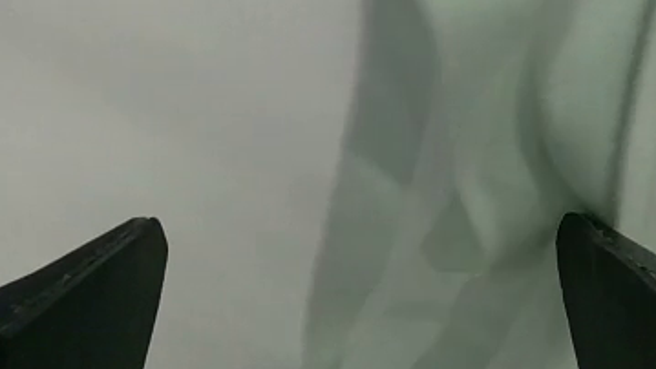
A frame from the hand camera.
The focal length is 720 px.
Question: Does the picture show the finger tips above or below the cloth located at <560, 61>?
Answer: Below.

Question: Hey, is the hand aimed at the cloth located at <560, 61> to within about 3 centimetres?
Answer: No.

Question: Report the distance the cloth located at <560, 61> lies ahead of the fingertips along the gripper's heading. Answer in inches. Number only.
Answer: 0.3

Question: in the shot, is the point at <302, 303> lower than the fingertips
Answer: Yes.

